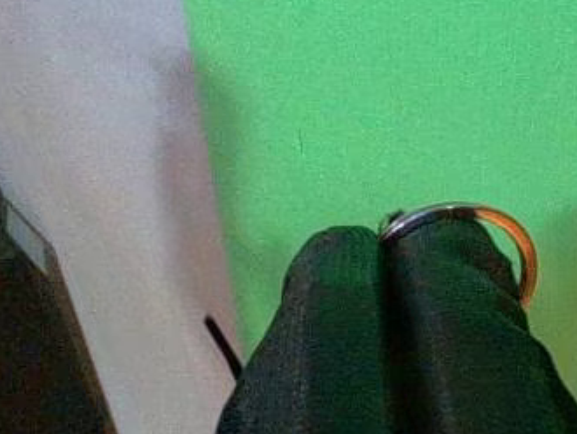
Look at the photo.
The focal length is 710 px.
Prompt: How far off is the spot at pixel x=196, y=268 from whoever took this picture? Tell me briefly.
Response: 355 mm, roughly.

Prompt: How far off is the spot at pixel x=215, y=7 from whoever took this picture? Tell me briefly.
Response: 233 mm, roughly.

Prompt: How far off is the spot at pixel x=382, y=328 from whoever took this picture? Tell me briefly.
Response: 73 mm, roughly.

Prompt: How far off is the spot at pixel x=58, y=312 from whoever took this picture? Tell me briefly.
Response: 679 mm, roughly.

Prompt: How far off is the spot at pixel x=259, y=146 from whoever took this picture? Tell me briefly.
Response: 249 mm, roughly.

